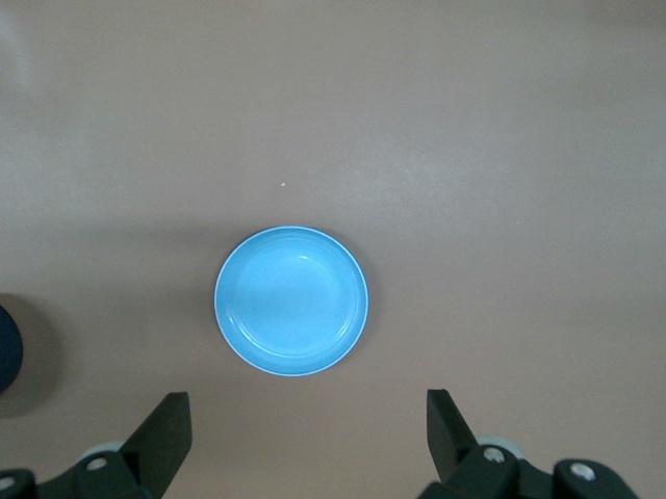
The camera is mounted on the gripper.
**Question:** Moving forward 200 mm along where it's aimed, does the hand stay short of the plate at column 292, row 288? Return a boolean.
**Answer:** true

